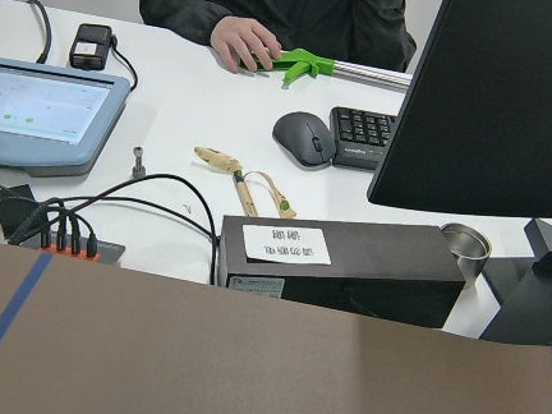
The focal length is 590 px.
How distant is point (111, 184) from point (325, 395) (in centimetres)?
40.1

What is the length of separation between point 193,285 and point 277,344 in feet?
0.264

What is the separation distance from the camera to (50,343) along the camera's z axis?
0.393 meters

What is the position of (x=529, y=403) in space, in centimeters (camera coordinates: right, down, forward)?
(17.6, 13.6, 42.1)

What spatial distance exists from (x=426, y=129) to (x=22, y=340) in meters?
0.333

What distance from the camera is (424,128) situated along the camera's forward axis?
467 millimetres

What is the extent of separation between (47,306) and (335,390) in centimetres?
21.0

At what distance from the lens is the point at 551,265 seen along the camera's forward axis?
627mm

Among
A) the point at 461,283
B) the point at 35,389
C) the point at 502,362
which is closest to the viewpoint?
the point at 35,389

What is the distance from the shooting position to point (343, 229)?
0.596 metres

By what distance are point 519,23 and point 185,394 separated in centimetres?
33.4

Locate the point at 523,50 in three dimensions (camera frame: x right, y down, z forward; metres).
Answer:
(0.175, -0.111, 0.424)

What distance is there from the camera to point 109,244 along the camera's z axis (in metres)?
0.590

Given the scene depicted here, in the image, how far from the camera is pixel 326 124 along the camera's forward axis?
0.881 m

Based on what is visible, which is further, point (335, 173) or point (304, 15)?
point (304, 15)

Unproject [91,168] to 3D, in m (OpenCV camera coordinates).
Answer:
(-0.225, -0.047, 0.710)

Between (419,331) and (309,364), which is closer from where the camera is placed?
(309,364)

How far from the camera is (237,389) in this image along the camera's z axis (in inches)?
15.39

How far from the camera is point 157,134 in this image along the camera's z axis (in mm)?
788

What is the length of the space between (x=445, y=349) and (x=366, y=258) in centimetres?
13.9

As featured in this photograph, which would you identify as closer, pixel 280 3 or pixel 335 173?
pixel 335 173

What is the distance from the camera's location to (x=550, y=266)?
627 millimetres

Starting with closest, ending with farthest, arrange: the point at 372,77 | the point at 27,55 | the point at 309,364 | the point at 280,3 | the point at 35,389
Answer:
the point at 35,389, the point at 309,364, the point at 27,55, the point at 372,77, the point at 280,3
